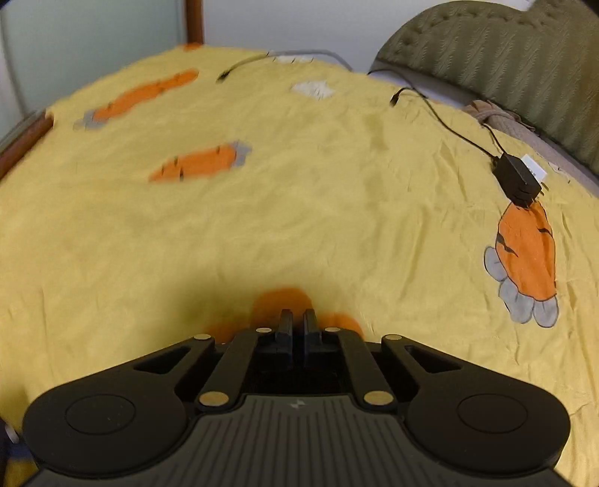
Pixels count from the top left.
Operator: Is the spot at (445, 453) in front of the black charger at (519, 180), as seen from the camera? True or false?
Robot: True
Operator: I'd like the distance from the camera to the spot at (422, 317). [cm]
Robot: 17.2cm, roughly.
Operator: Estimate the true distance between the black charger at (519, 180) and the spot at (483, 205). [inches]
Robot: It's about 3.5in.
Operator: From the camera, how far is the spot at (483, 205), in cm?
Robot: Roughly 24.8cm.
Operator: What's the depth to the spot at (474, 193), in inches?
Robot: Depth: 10.1in.
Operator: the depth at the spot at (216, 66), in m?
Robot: Approximately 0.434m.
